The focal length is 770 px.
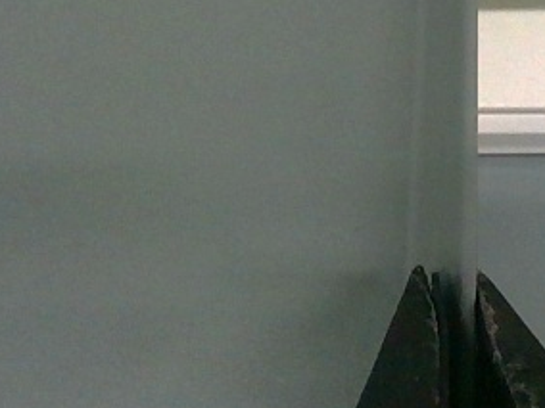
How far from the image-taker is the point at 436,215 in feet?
0.312

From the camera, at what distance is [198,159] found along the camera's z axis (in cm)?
12.6

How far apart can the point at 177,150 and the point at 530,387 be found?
0.233 feet

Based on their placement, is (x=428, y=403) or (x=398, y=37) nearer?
(x=428, y=403)

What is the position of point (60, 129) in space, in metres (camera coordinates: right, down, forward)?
(-0.035, -0.013, 0.131)

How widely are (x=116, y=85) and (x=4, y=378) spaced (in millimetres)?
50

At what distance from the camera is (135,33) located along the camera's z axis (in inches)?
5.44

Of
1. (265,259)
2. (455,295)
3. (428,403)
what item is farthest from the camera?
(265,259)

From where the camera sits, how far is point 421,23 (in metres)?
0.121

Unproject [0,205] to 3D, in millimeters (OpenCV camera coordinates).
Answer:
(-42, 0, 127)

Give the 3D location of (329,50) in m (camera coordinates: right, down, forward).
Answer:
(0.010, -0.026, 0.129)

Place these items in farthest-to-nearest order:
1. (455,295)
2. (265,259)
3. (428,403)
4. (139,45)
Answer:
(139,45) → (265,259) → (455,295) → (428,403)

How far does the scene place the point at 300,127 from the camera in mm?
124

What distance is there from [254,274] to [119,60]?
0.048m

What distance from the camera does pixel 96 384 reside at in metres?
0.112

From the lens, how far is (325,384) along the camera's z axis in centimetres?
10.3

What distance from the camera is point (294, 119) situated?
0.125 meters

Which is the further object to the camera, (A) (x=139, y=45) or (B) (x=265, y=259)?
(A) (x=139, y=45)

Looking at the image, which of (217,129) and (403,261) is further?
(217,129)

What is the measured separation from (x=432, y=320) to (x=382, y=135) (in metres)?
0.039

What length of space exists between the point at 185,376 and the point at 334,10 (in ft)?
0.215

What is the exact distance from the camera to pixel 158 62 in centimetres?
13.5

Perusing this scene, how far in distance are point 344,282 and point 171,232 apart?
0.028 metres
